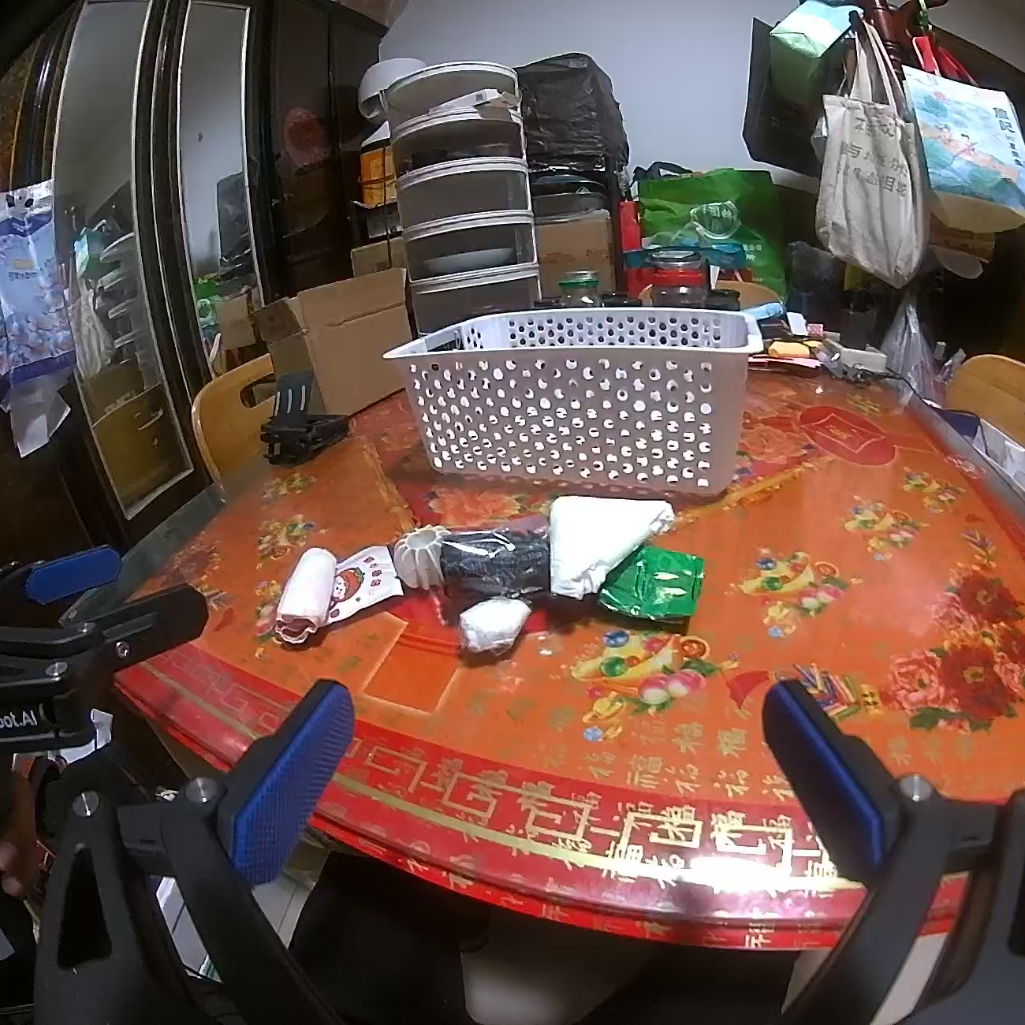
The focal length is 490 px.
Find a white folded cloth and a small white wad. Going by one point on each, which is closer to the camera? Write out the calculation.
White folded cloth: pixel (604, 541), depth ~ 27.3 cm
Small white wad: pixel (493, 622), depth ~ 24.8 cm
Compare the depths: 24.8 < 27.3
Answer: small white wad
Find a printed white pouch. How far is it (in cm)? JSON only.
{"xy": [311, 592], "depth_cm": 27.8}
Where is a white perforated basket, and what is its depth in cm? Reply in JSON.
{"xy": [576, 393], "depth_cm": 33.5}
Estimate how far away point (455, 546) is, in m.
0.259
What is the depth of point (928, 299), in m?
0.717
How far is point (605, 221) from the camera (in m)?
1.010
